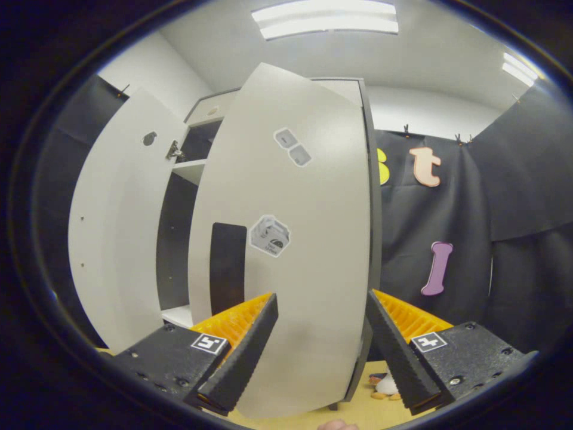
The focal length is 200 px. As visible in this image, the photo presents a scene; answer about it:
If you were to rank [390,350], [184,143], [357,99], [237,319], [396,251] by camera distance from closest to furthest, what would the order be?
[390,350], [237,319], [357,99], [184,143], [396,251]

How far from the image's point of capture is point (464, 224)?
2.040 feet

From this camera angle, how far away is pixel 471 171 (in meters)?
0.649

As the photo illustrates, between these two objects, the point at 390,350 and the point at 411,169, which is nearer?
the point at 390,350

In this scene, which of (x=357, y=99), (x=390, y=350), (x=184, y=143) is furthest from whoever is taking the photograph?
(x=184, y=143)

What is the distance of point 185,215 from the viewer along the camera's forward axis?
521 mm

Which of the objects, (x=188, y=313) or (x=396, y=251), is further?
(x=396, y=251)

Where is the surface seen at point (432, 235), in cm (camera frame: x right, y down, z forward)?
(65.0, 10.4, 67.5)

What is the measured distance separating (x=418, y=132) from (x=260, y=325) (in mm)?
1244

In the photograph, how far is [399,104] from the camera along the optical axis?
92.8cm

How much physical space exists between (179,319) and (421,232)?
980 millimetres

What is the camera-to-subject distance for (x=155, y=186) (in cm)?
38.1

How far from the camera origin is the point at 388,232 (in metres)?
0.747

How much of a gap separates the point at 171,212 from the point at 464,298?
48.92 inches

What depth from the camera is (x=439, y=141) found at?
30.20 inches

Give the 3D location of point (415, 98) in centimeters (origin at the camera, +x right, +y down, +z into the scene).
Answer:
(88.3, -99.3, 90.2)

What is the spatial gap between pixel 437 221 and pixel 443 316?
0.544m

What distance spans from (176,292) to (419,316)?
59.1 cm

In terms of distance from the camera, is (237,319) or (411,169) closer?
(237,319)

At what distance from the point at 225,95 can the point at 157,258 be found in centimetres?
54.4

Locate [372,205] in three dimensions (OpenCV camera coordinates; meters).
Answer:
(0.144, -0.020, 0.300)

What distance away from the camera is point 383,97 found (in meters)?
0.986

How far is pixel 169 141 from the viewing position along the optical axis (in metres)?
0.390
